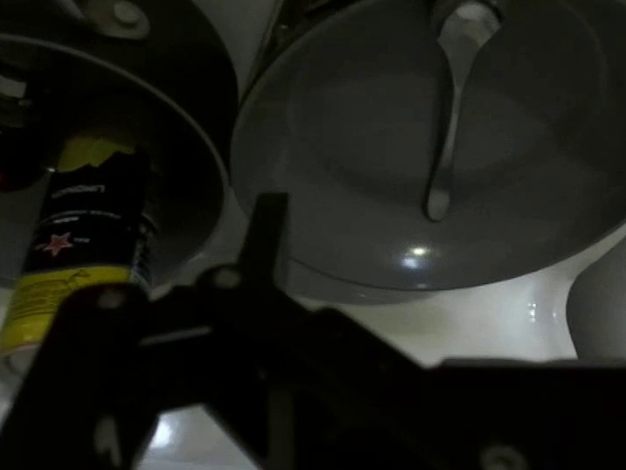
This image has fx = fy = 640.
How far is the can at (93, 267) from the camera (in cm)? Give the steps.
Physical size ~ 5.4 cm
Edge pixels: (30, 246), (150, 287)
Size in pixels = sqrt((150 - 30)**2 + (287 - 246)**2) = 127 px
Distance from the camera = focal length * physical size / size in pixels = 640 * 5.4 / 127 = 27.2 cm
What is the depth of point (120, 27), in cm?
24.7
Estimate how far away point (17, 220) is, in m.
0.342
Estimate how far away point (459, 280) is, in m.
0.380
